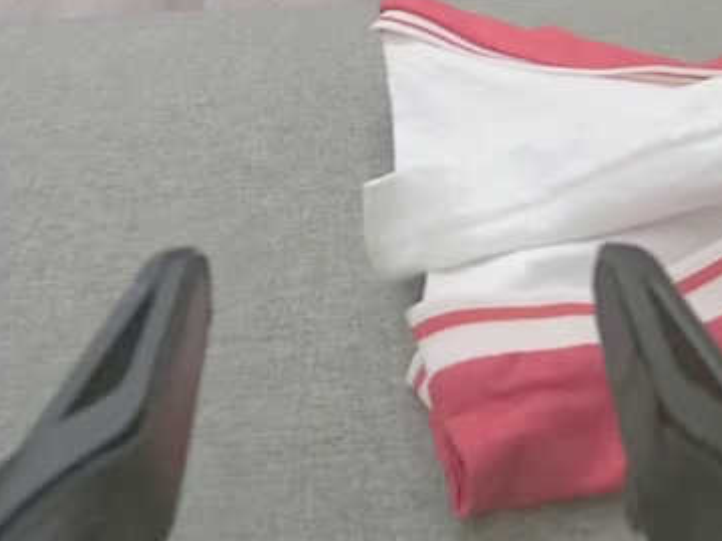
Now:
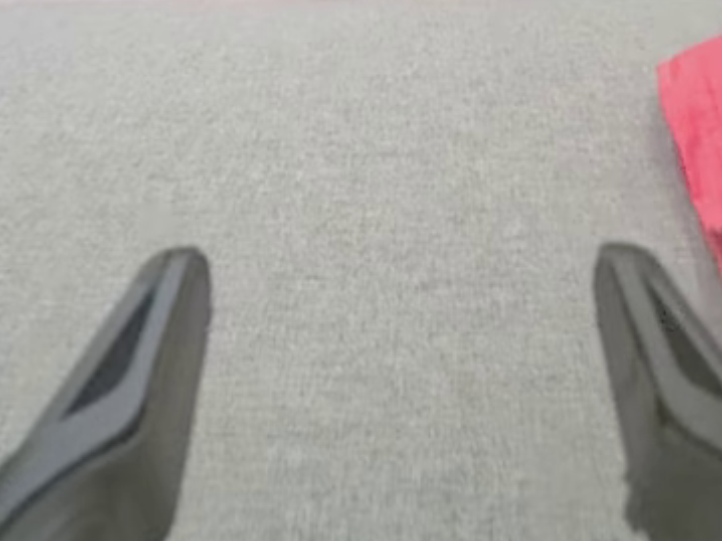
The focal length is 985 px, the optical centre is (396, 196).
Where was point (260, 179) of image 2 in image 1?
[32, 235]
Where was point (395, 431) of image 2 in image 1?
hidden
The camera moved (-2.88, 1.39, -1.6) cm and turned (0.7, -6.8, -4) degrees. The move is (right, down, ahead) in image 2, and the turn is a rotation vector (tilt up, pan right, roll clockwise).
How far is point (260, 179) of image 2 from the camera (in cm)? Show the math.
Match in image 1: (32, 235)
Lens distortion: small
With the camera's turn undone = (32, 235) rotated by (-0.7, 6.8, 4) degrees = (158, 225)
Parallax in x = 158 - 260 = -102 px
Pixels from centre = 158 - 396 = -238 px
Depth = (focal length * move right - pixels from centre * move ahead) / parallax = (985 * (-2.88) - (-238) * (-1.6)) / (-102) = (-2836.8 - 380.8) / (-102) = -3217.6 / (-102) = 31.5 cm
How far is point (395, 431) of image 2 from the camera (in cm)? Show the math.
Match in image 1: hidden, so can't triangulate
Estimated depth: about 22.0 cm
